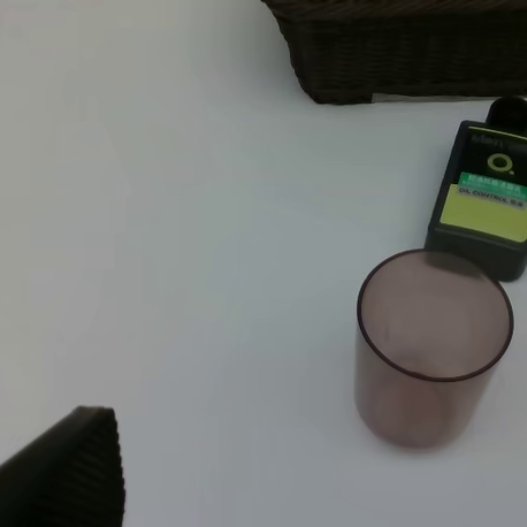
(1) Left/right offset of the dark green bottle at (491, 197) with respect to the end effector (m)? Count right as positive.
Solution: +0.099
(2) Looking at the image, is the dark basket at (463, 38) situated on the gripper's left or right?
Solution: right
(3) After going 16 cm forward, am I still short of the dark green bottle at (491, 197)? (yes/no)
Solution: Yes
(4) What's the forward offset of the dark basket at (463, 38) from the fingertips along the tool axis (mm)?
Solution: 402
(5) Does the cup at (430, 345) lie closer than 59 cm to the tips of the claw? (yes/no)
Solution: Yes
